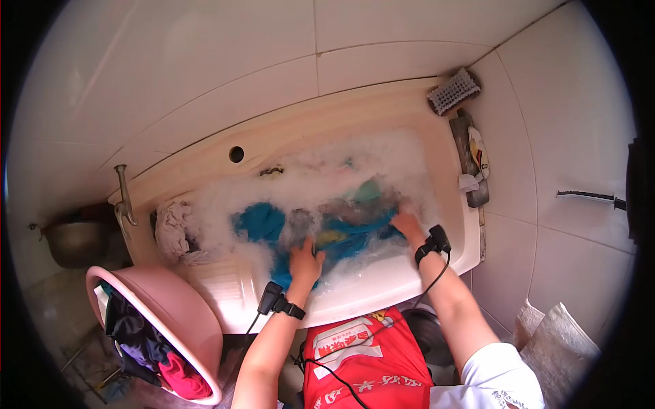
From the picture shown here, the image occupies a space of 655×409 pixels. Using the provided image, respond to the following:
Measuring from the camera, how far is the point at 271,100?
348 millimetres

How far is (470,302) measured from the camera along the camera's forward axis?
10.76 inches

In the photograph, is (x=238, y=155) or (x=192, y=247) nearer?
(x=238, y=155)

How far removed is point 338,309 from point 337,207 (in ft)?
0.832

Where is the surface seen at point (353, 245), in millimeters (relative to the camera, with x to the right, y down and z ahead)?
(75, 139, 532)

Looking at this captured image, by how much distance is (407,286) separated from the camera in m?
0.430

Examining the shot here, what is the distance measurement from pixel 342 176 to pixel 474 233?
0.368 metres

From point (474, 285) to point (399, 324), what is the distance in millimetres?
274

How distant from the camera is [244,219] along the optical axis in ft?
1.588

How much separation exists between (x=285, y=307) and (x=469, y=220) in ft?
1.507

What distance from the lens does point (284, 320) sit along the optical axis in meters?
0.346

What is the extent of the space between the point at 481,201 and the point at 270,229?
511 mm

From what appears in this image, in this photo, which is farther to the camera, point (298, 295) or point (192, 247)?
point (192, 247)

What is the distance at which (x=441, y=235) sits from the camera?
1.328 ft

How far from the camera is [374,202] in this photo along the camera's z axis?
523 mm

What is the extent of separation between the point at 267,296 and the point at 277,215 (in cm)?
20.2

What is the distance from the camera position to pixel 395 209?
0.515 meters

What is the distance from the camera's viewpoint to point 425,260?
410 mm

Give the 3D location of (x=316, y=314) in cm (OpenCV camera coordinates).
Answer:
(-2.0, 28.5, 42.9)

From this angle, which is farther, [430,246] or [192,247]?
[192,247]

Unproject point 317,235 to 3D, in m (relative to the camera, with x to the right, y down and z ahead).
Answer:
(-0.019, 0.108, 0.514)
